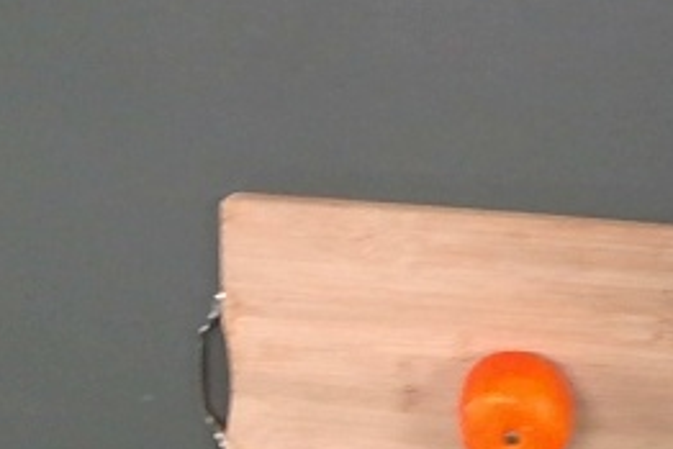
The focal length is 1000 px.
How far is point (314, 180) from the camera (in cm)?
60.4
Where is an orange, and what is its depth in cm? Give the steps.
Position in the image: (515, 391)
Endpoints: (461, 414), (574, 414)
Span in the image = 574 − 461 = 113 px
Actual span ≈ 6.4 cm
Depth = focal length × actual span / span in the image = 1000 × 6.4 / 113 = 56.6 cm
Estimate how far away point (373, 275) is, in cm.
60.4
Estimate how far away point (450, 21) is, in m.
0.574
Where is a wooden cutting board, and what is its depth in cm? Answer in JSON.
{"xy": [360, 309], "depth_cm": 61.0}
